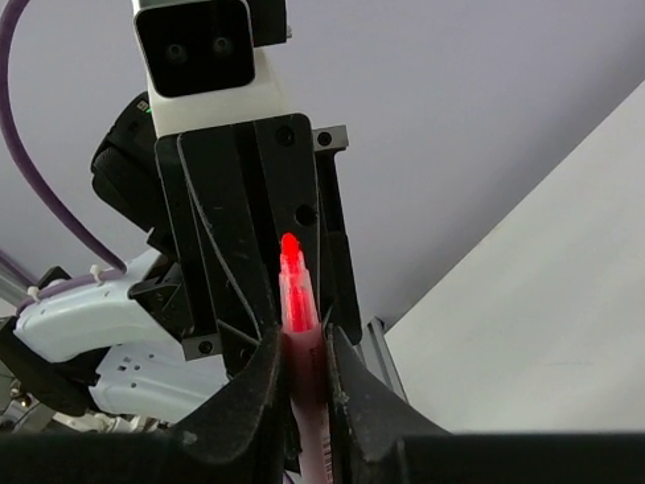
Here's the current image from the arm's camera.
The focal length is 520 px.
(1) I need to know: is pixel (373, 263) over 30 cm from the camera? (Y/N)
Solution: Y
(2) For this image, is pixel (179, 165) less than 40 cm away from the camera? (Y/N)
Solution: Y
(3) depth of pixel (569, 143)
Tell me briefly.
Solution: Seen from the camera, pixel (569, 143) lies at a depth of 72.6 cm.
